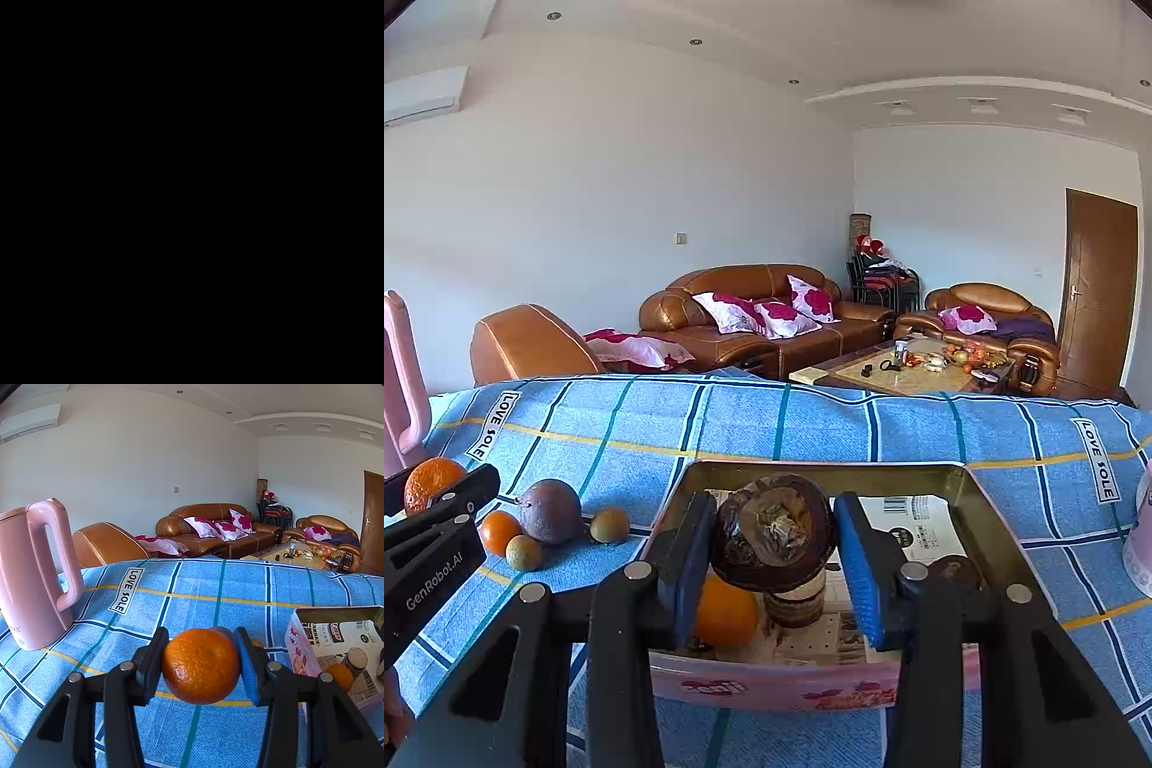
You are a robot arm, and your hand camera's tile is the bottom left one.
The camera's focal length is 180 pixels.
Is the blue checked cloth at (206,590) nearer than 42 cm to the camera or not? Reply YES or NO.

YES.

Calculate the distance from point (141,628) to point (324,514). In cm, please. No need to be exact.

425 cm.

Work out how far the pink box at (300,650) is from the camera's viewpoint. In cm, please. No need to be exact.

16 cm.

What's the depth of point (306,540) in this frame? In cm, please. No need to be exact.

261 cm.

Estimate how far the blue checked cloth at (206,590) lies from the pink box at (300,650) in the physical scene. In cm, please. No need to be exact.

17 cm.

